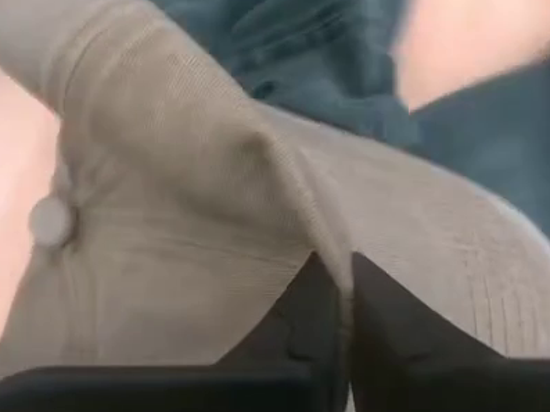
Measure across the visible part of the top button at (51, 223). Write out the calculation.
Real size: about 2.0 cm
Opposite edges: (51, 196), (51, 247)
Apparent size = 247 - 196 = 51 px
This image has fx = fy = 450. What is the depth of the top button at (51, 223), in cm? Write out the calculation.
Distance = focal length * real size / apparent size = 450 * 2.0 / 51 = 17.6 cm
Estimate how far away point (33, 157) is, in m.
0.215
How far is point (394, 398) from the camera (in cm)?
6.5
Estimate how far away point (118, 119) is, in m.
0.140
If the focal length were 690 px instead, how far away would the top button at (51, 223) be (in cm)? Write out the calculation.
Distance = focal length * real size / apparent size = 690 * 2.0 / 51 = 27.1 cm
